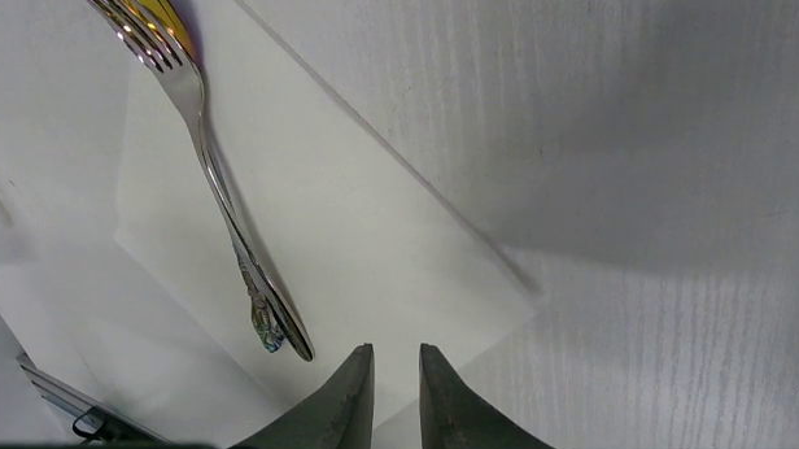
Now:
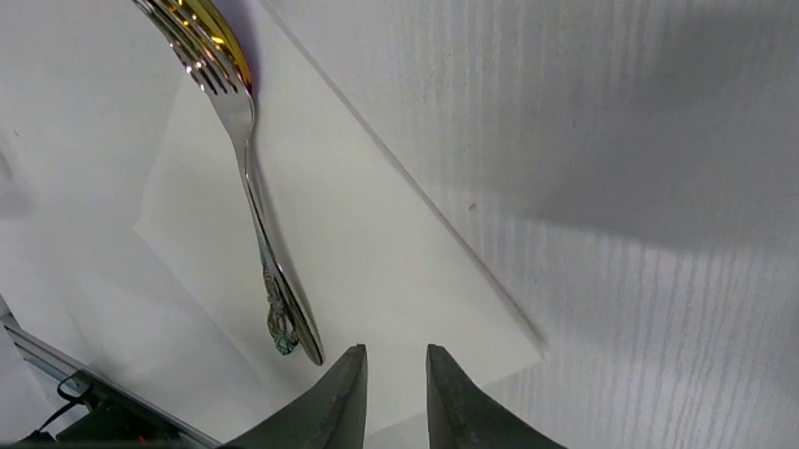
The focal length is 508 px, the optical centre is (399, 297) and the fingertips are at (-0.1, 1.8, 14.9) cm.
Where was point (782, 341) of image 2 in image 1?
[779, 365]
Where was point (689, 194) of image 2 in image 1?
[666, 218]
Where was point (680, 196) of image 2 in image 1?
[657, 221]
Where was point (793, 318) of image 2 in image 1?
[787, 341]
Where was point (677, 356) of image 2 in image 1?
[671, 381]
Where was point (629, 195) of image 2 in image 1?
[604, 221]
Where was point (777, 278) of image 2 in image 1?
[766, 301]
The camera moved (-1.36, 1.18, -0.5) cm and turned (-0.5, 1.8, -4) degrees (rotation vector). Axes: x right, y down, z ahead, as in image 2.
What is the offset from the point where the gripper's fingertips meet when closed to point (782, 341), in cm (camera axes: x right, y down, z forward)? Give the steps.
In image 1: (779, 365)
Lens distortion: small
With the camera's turn undone = (779, 365) rotated by (0.5, -1.8, 4) degrees = (749, 384)
Parallax in y = 384 - 341 = 43 px
Pixels from centre = 384 - 297 = 87 px
Depth = (focal length * move down - pixels from centre * move ahead) / parallax = (508 * 1.18 - 87 * (-0.5)) / 43 = (599.44 - (-43.5)) / 43 = 642.94 / 43 = 15.0 cm
Right of the camera ≈ 11.5 cm
Down from the camera ≈ 1.3 cm
From the fingertips = (right, down, depth) - fingertips = (11.5, 1.3, 15.0) - (-0.1, 1.8, 14.9) = (11.6, -0.5, 0.1) cm
Between the fingers? no
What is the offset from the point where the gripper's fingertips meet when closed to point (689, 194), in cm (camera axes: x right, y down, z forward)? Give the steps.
In image 1: (666, 218)
Lens distortion: small
With the camera's turn undone = (666, 218) rotated by (0.5, -1.8, 4) degrees = (651, 233)
Parallax in y = 233 - 194 = 39 px
Pixels from centre = 233 - 297 = -64 px
Depth = (focal length * move down - pixels from centre * move ahead) / parallax = (508 * 1.18 - (-64) * (-0.5)) / 39 = (599.44 - 32) / 39 = 567.44 / 39 = 14.5 cm
Right of the camera = (x - centre x) * depth / focal length = (689 - 399) * 14.5 / 508 = 8.3 cm
Down from the camera = (y - centre y) * depth / focal length = (194 - 297) * 14.5 / 508 = -2.9 cm
From the fingertips = (right, down, depth) - fingertips = (8.3, -2.9, 14.5) - (-0.1, 1.8, 14.9) = (8.4, -4.7, -0.4) cm
Between the fingers? no
